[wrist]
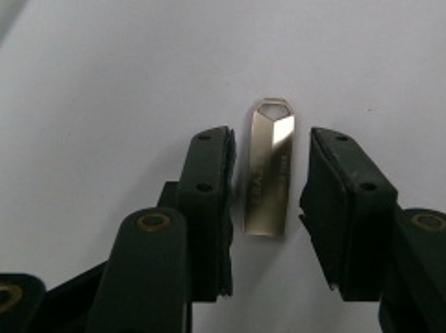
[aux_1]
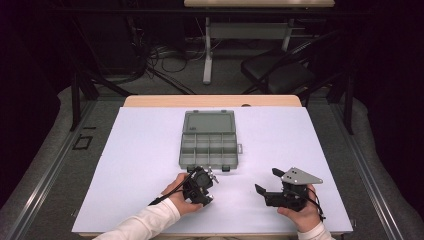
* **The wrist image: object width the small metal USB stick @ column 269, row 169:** 1 centimeter.
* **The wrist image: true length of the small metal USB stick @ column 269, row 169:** 4 centimeters.
